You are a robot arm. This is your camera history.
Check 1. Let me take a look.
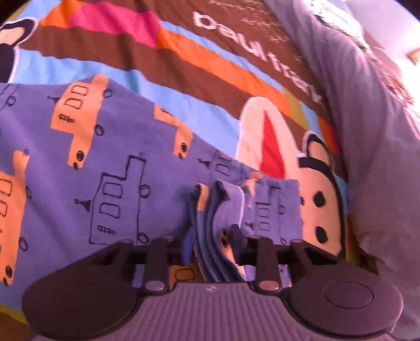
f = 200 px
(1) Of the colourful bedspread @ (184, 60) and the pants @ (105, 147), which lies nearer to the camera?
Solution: pants
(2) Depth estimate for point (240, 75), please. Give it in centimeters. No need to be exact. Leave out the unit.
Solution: 29
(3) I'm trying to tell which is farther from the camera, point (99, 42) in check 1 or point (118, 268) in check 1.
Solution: point (99, 42) in check 1
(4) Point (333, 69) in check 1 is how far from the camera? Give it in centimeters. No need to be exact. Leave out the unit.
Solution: 43
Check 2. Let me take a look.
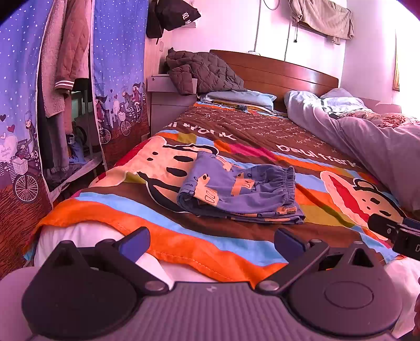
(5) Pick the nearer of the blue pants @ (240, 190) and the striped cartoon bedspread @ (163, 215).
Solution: striped cartoon bedspread
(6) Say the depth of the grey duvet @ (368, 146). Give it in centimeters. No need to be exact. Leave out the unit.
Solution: 63
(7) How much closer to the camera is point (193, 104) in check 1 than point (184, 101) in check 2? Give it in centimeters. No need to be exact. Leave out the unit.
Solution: 134
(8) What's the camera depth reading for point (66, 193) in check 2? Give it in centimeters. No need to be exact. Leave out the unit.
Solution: 92
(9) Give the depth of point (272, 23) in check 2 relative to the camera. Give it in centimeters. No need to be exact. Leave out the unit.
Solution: 156
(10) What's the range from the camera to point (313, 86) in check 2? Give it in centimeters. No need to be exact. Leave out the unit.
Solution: 179
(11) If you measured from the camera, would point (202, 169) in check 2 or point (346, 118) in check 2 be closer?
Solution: point (202, 169) in check 2
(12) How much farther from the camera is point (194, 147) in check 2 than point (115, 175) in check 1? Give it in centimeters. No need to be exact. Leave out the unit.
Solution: 44
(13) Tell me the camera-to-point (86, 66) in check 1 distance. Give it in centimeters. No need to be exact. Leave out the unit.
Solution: 15
